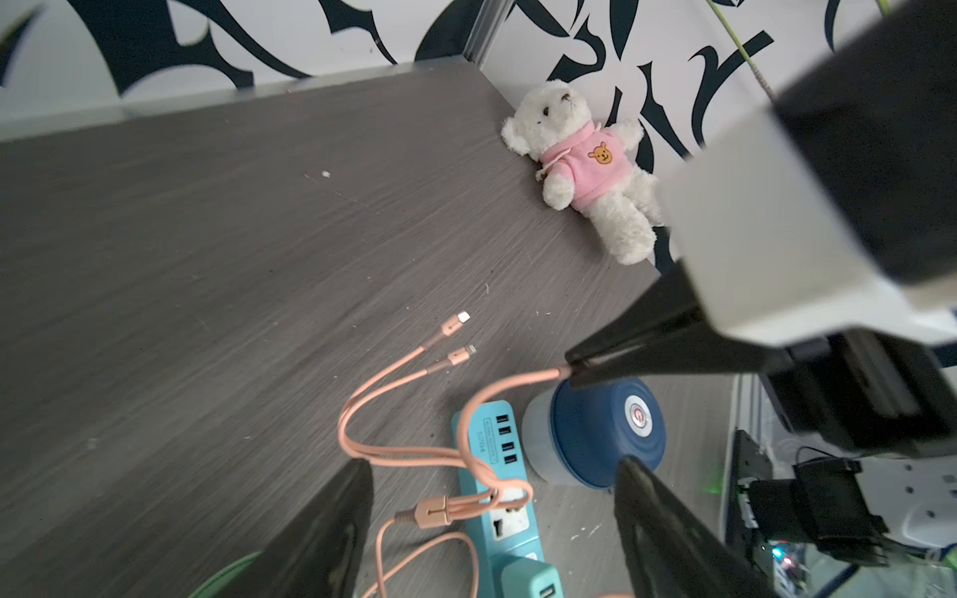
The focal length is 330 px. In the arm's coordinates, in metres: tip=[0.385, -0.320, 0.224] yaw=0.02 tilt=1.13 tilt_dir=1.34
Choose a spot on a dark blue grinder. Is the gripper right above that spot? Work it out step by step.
Dark blue grinder: pixel (606, 430)
Where the gripper would land: (359, 509)
Offset right in the picture ≈ 0.151 m
Offset up in the picture ≈ 0.046 m
Picture right, in the arm's axes = (cos(yaw), sin(yaw)) = (cos(0.02), sin(0.02)) = (1.000, 0.020)
Picture up, in the arm's axes = (-sin(yaw), cos(yaw)) = (-0.020, 1.000)
Move = offset right × picture right + offset up × picture up = 0.151 × (1.000, 0.020) + 0.046 × (-0.020, 1.000) = (0.150, 0.049) m
Goal = tip + move = (0.385, -0.320) + (0.150, 0.049) = (0.535, -0.271) m
Length of the move = √(0.150² + 0.049²) = 0.158 m
Lined up (within 0.02 m)? 0.158 ≥ 0.02, so no
